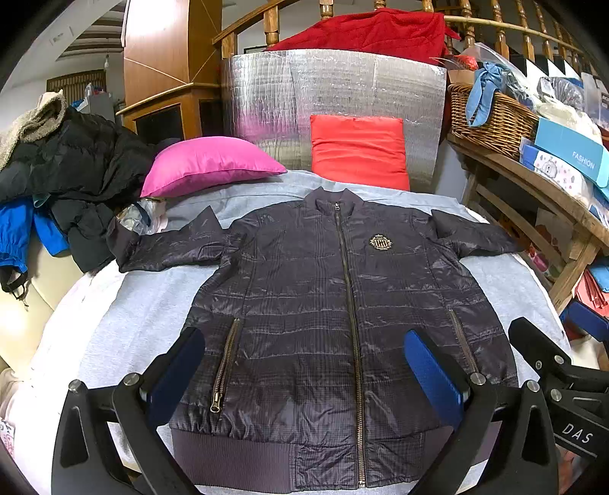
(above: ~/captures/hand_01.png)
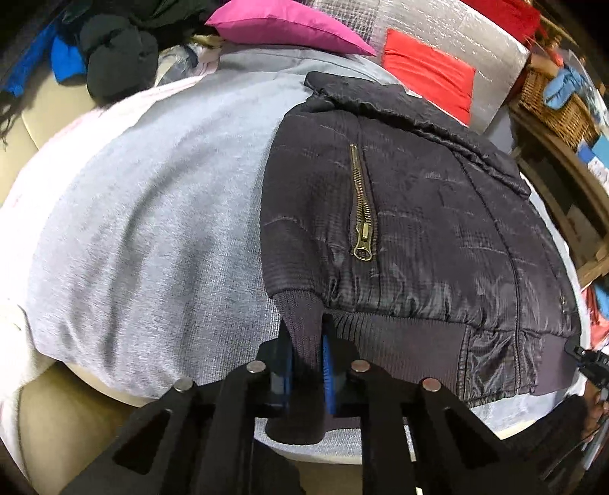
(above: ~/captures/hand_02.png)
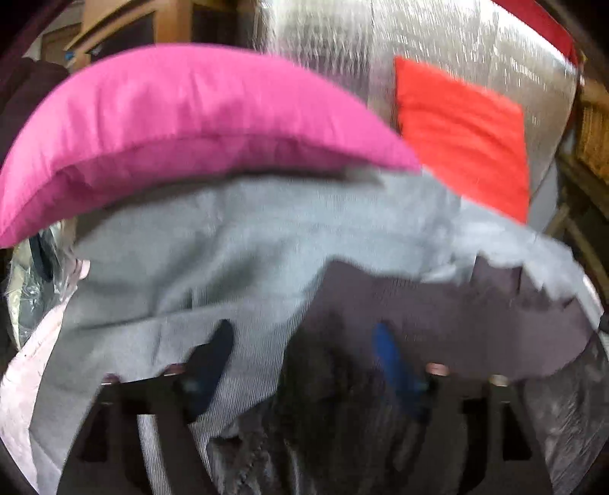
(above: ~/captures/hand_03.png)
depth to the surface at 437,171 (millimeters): 366
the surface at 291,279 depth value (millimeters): 192
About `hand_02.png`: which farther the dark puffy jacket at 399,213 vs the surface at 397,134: surface at 397,134
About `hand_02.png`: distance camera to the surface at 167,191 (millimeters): 150
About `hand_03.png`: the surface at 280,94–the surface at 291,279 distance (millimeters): 140
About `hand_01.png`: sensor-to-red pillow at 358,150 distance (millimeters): 827
